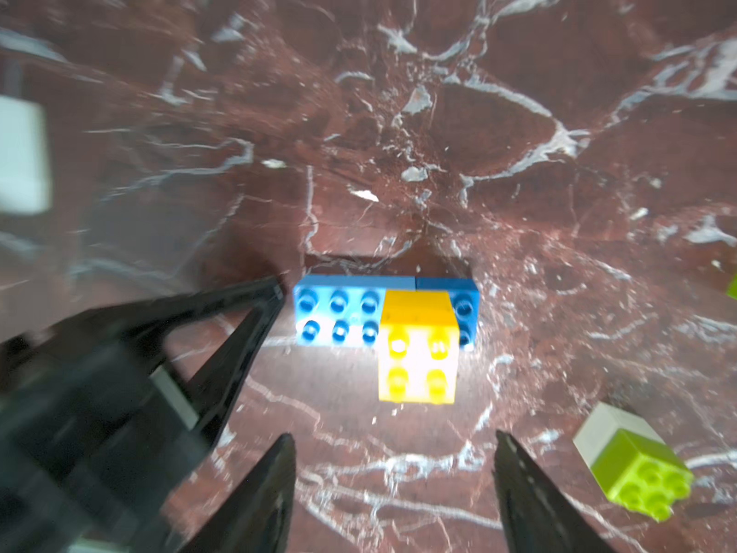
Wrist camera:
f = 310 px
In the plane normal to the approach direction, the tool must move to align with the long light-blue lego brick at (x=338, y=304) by 0.031 meters to the left and 0.002 meters up.
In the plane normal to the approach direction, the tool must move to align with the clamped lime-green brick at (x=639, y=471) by 0.127 meters to the right and 0.071 meters down.
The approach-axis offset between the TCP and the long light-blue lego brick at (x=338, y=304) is 0.074 meters.
